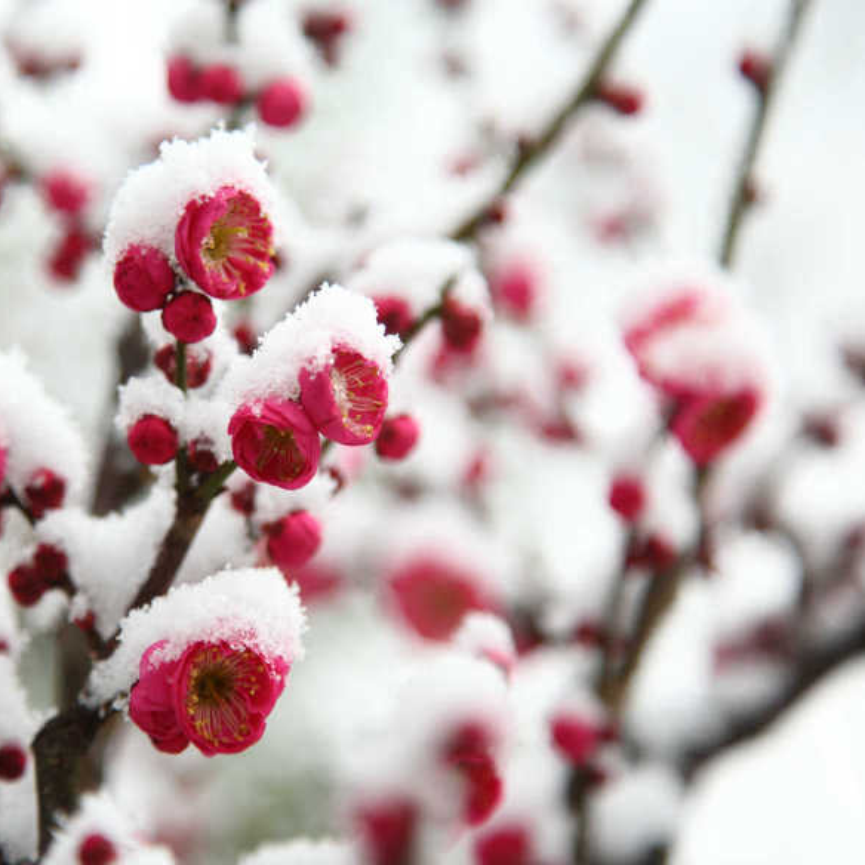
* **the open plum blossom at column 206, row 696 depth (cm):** 16.3
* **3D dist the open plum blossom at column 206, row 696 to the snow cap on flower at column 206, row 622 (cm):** 1.2
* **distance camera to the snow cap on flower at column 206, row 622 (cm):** 15.8
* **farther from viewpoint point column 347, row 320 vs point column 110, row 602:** point column 110, row 602
